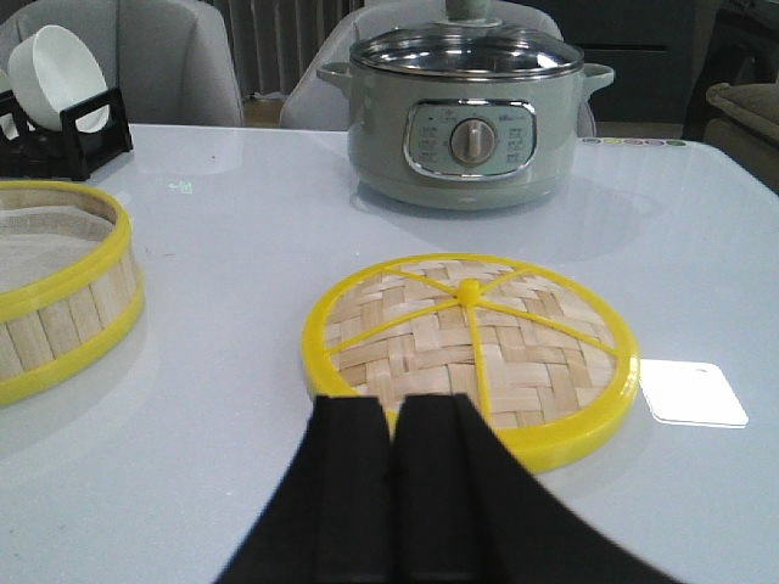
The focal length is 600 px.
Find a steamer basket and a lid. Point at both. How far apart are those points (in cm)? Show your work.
Steamer basket: pixel (502, 331), depth ≈ 37.1 cm
Lid: pixel (385, 54), depth ≈ 60.8 cm
Offset across the image ≈ 26.9 cm
Depth offset = 60.8 - 37.1 = 23.7 cm
Distance = sqrt(offset across the image^2 + depth offset^2) = sqrt(26.9^2 + 23.7^2) = 35.9 cm
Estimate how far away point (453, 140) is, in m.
0.54
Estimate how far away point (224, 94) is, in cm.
90.7
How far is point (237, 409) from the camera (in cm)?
35.9
